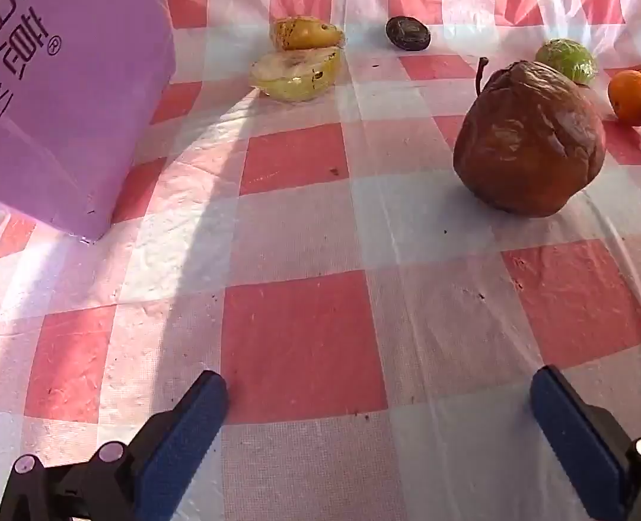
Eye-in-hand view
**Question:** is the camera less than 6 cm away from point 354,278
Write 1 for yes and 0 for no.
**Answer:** 0

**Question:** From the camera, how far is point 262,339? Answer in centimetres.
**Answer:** Around 12.9 cm.

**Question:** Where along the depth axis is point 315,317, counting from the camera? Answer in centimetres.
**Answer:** It's 13.2 cm away.

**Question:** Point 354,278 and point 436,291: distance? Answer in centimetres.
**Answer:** Close to 3.1 cm.

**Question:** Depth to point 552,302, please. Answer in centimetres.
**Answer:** Looks like 11.9 cm.

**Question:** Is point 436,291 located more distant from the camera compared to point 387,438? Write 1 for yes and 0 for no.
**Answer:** 1

